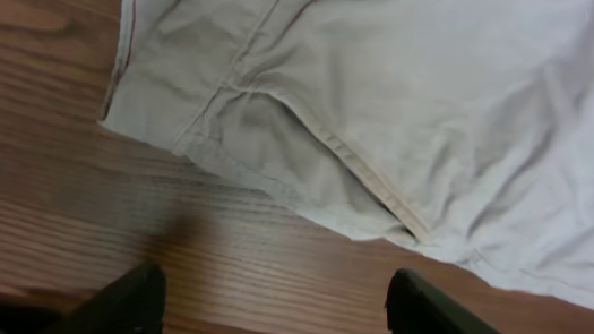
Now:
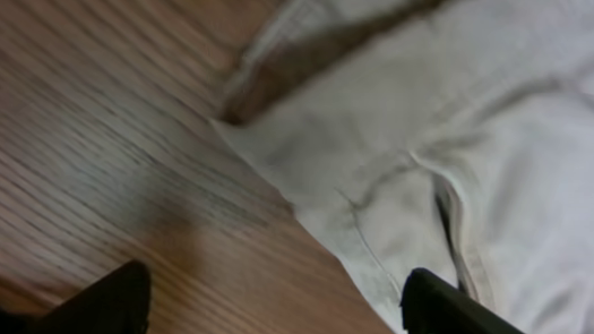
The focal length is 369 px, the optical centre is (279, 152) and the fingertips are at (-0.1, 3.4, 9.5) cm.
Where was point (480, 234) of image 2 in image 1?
[333, 124]
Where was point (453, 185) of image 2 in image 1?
[273, 96]
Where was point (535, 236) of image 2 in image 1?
[384, 109]
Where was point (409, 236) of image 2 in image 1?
[265, 145]
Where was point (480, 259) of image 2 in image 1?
[343, 142]
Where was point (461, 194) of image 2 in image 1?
[283, 100]
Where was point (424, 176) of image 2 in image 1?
[256, 97]
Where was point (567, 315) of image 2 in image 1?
[454, 160]
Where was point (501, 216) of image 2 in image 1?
[340, 104]
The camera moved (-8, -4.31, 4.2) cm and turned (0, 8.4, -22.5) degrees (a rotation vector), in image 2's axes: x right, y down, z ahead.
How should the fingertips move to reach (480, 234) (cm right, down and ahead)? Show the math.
Same point in image 1: (333, 124)
Lens distortion: small
Without the rotation = (333, 124) rotated by (0, -8.4, 22.5) degrees = (286, 136)
Shift in x = 286 - 480 = -194 px
Pixels from centre = 286 - 279 = 7 px
Depth = (focal length × move right - pixels from centre × move ahead) / shift = (369 × (-8) - 7 × 4.2) / (-194) = (-2952 - 29.4) / (-194) = -2981.4 / (-194) = 15.4 cm
Right of the camera = (x - centre x) × depth / focal length = (480 - 279) × 15.4 / 369 = 8.4 cm
Down from the camera = (y - centre y) × depth / focal length = (234 - 152) × 15.4 / 369 = 3.4 cm
Offset = (right, down, depth) - fingertips = (8.4, 3.4, 15.4) - (-0.1, 3.4, 9.5) = (8.5, 0.0, 5.9) cm
Between the fingers? no
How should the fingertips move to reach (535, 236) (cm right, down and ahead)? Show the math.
Same point in image 1: (384, 109)
Lens distortion: small
Without the rotation = (384, 109) rotated by (0, -8.4, 22.5) degrees = (337, 142)
Shift in x = 337 - 535 = -198 px
Pixels from centre = 337 - 279 = 58 px
Depth = (focal length × move right - pixels from centre × move ahead) / shift = (369 × (-8) - 58 × 4.2) / (-198) = (-2952 - 243.6) / (-198) = -3195.6 / (-198) = 16.1 cm
Right of the camera = (x - centre x) × depth / focal length = (535 - 279) × 16.1 / 369 = 11.2 cm
Down from the camera = (y - centre y) × depth / focal length = (236 - 152) × 16.1 / 369 = 3.7 cm
Offset = (right, down, depth) - fingertips = (11.2, 3.7, 16.1) - (-0.1, 3.4, 9.5) = (11.3, 0.3, 6.6) cm
Between the fingers? no
